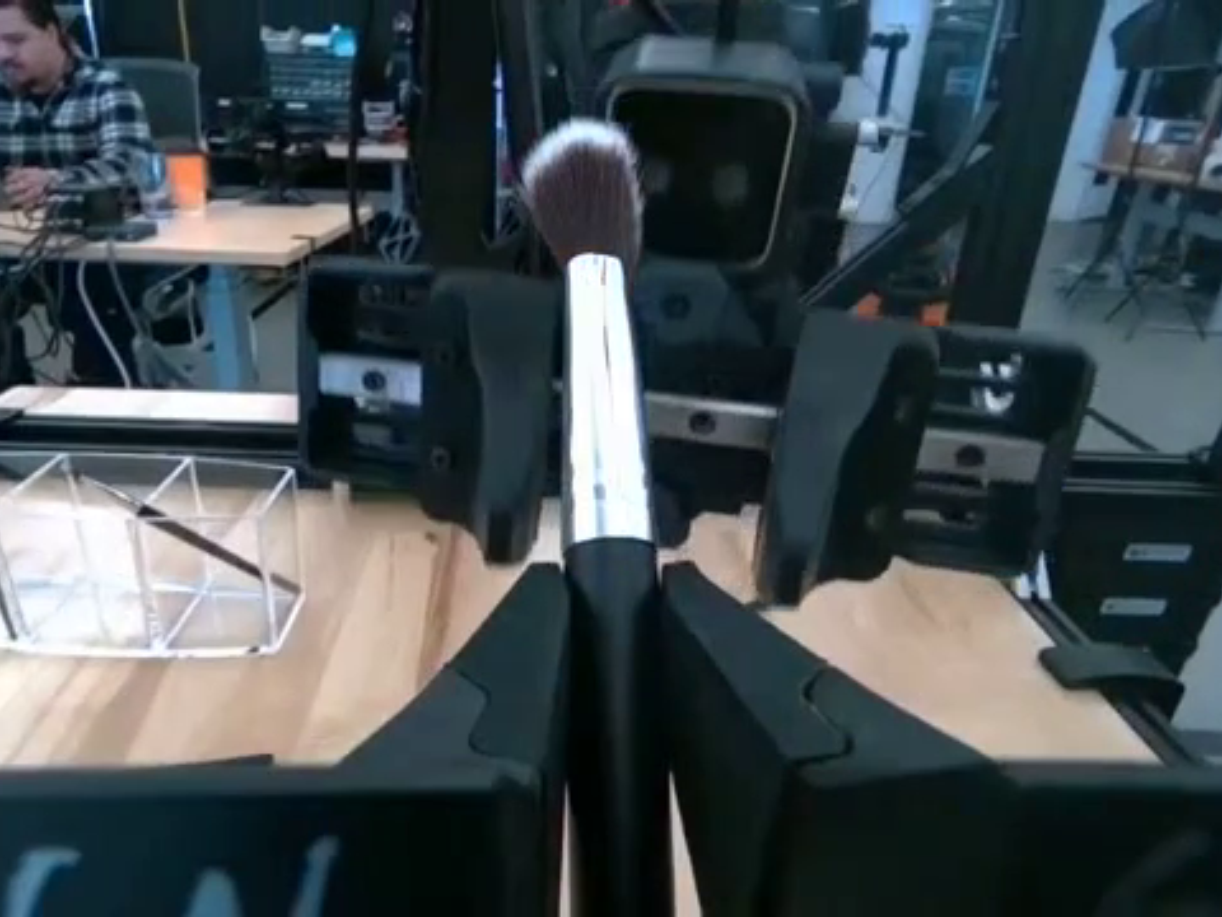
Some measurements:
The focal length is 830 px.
Out of the silver ferrule and the makeup brush at (579, 177), which one is the farther away? Answer in a sentence.
Of the silver ferrule and the makeup brush at (579, 177), the more remote from the camera is the makeup brush.
Set the gripper width for the silver ferrule: how wide is it in m? A rough figure will do. Answer in a sentence.
Edge to edge, the silver ferrule spans 0.01 metres.
Measure how far the makeup brush at (579, 177) and the silver ferrule at (609, 472) are from each other. (Unit: m) A rough figure will do. Answer in a sentence.
The distance from the makeup brush at (579, 177) to the silver ferrule at (609, 472) is 0.06 metres.
